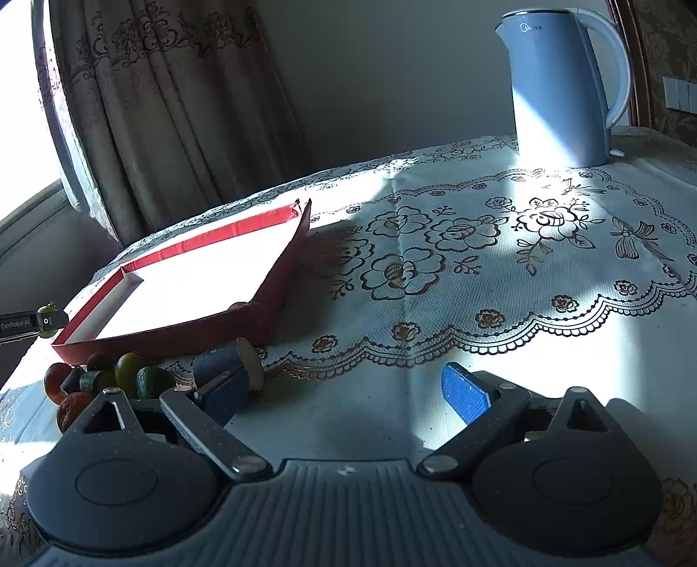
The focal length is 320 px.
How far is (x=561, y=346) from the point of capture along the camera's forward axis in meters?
0.147

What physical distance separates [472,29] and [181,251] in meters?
1.141

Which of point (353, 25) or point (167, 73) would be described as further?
point (353, 25)

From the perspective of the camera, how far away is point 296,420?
0.535ft

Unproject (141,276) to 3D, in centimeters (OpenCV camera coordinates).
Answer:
(-30.2, -2.1, 41.9)

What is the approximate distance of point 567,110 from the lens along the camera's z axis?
0.989 ft

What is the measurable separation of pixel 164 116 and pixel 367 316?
0.929 metres

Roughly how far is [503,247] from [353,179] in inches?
12.64

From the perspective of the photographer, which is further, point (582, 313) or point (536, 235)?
point (536, 235)

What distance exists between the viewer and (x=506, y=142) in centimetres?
47.6

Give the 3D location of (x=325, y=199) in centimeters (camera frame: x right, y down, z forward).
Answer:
(-2.8, -13.1, 46.0)

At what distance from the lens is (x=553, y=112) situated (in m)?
0.316

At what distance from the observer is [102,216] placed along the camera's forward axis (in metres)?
0.680

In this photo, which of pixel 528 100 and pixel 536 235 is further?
pixel 528 100

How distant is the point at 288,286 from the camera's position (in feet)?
0.883

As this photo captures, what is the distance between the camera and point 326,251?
1.025 ft

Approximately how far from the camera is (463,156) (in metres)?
0.466

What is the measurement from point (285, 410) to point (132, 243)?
0.807m

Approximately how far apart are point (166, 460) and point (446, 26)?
1.276 meters

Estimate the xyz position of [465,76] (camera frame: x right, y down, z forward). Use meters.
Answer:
(0.421, -0.743, 0.901)

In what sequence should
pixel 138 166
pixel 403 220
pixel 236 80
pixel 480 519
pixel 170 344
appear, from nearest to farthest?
pixel 480 519
pixel 170 344
pixel 403 220
pixel 138 166
pixel 236 80

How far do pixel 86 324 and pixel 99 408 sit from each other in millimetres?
378

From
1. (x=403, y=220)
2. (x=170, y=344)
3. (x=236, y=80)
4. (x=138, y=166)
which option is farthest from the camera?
(x=236, y=80)
